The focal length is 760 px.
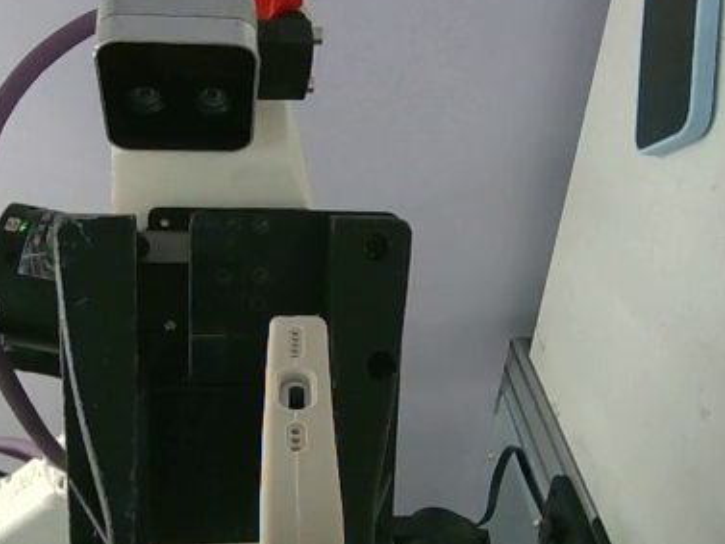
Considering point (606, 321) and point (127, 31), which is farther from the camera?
point (606, 321)

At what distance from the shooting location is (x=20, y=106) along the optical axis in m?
0.634

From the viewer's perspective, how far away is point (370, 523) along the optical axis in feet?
0.564

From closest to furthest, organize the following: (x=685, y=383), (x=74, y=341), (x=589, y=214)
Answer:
1. (x=74, y=341)
2. (x=685, y=383)
3. (x=589, y=214)

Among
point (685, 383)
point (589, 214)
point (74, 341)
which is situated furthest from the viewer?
point (589, 214)

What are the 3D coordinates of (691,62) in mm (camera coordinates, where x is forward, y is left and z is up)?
(450, -185, 118)

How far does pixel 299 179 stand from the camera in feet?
0.712

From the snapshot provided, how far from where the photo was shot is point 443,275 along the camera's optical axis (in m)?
0.772

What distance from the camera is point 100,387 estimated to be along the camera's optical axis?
16.9 cm

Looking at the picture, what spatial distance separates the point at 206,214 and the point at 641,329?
1.274 feet

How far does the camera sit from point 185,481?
19.7 cm

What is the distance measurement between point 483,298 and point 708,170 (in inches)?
14.30

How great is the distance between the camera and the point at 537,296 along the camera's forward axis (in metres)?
0.784

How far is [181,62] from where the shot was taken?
0.188m

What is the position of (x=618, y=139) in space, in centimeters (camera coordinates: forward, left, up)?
(58.6, -18.9, 9.8)

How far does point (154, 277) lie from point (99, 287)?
0.023 meters

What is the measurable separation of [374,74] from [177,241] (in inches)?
19.53

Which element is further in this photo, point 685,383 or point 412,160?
point 412,160

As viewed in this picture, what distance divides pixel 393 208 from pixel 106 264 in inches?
22.10

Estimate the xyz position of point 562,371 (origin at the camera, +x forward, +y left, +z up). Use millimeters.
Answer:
(671, -172, -87)

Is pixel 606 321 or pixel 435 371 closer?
pixel 606 321

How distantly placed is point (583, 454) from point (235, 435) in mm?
465

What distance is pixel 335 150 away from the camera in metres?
0.700
